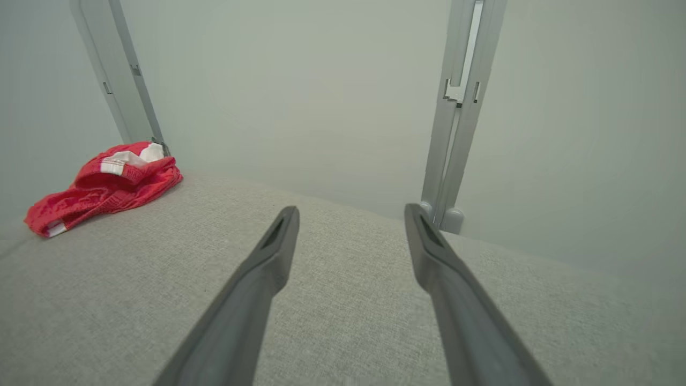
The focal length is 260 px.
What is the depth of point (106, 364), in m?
0.17
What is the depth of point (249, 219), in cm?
32.9
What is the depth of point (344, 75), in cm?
56.2
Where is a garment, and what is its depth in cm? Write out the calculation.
Pixel: (104, 185)
Edges: (89, 161), (109, 213)
Apparent size = √((109 − 89)² + (213 − 161)²) = 56 px
Real size ≈ 7.0 cm
Depth = focal length × real size ÷ apparent size = 260 × 7.0 ÷ 56 = 32.5 cm
